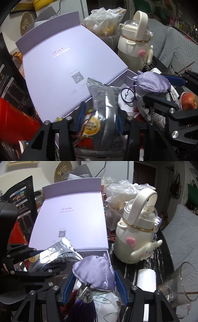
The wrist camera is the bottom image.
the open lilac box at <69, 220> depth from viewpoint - 21.7cm
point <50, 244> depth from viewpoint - 18.8cm
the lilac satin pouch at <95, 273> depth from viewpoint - 9.4cm
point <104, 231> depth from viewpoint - 20.8cm
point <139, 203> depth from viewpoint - 11.7cm
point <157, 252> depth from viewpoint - 26.5cm
